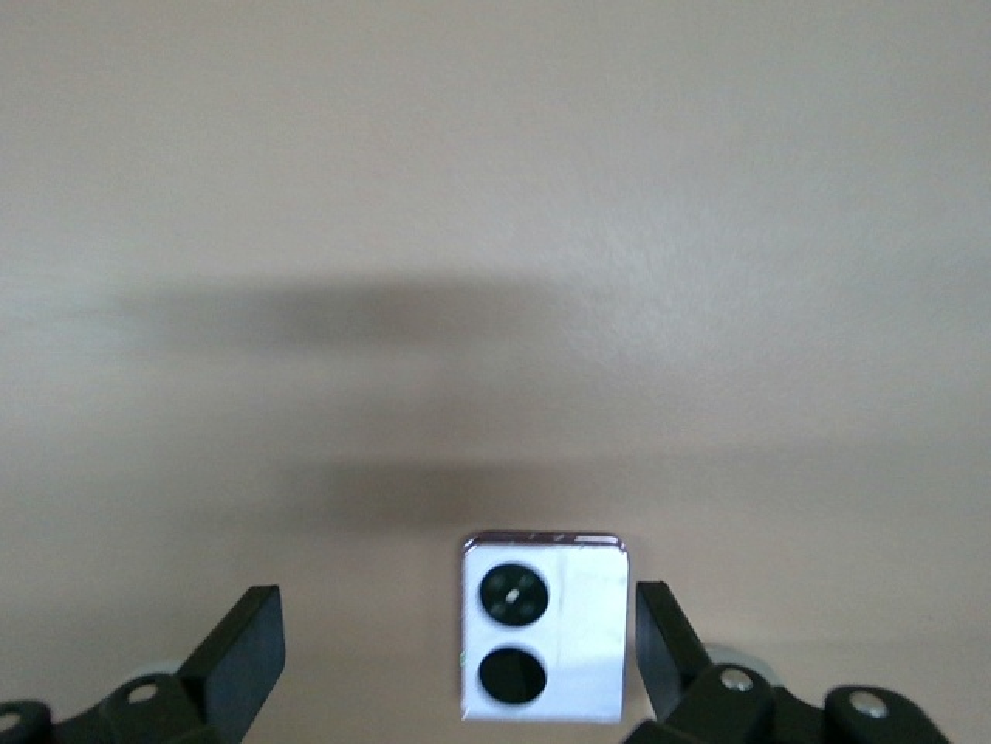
how should u move the fingers to reach the phone seen at (545, 595) (side, height, depth) Roughly 3 cm to the right, 5 cm down and 10 cm forward.
